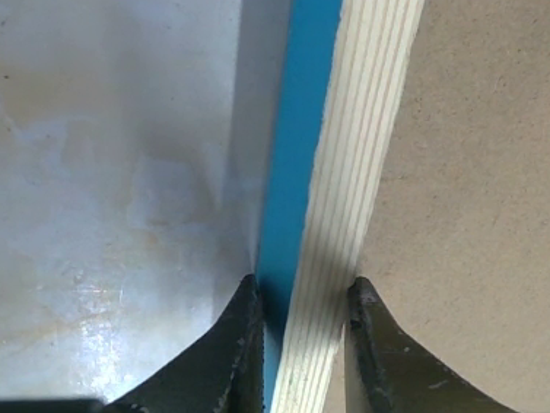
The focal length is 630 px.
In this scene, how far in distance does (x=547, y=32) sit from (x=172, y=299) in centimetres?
10.3

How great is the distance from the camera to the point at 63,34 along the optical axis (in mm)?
106

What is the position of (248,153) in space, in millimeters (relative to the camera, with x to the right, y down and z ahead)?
(-5, -11, 131)

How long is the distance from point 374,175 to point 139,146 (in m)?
0.049

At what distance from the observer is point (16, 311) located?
5.34 inches

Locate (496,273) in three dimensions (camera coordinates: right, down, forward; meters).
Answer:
(0.062, 0.019, 0.173)

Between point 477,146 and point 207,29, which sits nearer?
point 207,29

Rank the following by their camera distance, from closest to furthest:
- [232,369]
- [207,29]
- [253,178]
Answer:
[232,369] < [207,29] < [253,178]

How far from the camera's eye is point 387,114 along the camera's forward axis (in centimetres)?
12.8

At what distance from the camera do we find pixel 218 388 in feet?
0.273

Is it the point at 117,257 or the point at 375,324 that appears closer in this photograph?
the point at 375,324

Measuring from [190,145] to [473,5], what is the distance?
0.063 meters

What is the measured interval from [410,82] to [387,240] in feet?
0.136

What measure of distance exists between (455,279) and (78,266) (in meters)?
0.097

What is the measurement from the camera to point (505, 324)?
18.8 cm

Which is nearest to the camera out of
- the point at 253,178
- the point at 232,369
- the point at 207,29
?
the point at 232,369

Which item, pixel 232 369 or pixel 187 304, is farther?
pixel 187 304

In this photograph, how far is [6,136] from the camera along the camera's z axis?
11.3 centimetres

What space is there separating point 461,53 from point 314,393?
0.092 m

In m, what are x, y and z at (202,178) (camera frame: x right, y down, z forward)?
(-0.015, -0.006, 0.131)

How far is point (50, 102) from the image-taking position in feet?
0.367

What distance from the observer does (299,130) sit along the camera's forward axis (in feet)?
0.412

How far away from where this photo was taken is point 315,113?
0.399 ft
